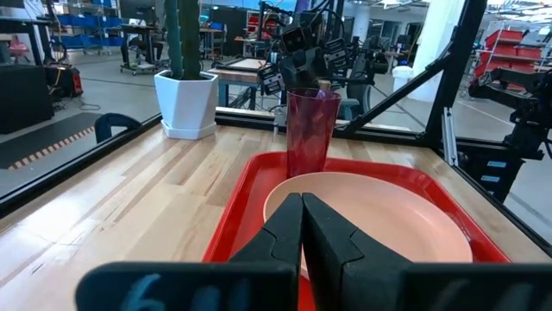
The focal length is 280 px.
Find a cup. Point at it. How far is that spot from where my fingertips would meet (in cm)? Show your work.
Where the fingertips would meet: at (303, 207), depth ≈ 11.0 cm
Cup: at (313, 103), depth ≈ 43.3 cm
Ahead = object depth − fingertip depth = 43.3 − 11.0 = 32.3 cm
Right of the fingertips ≈ 4.5 cm
Down from the fingertips ≈ -10.4 cm
Straight-line distance = √(ahead² + right² + down²) = √(32.3² + 4.5² + (-10.4)²) = 34.2 cm
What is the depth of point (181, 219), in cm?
38.7
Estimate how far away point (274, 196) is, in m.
0.396
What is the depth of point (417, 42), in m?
4.567
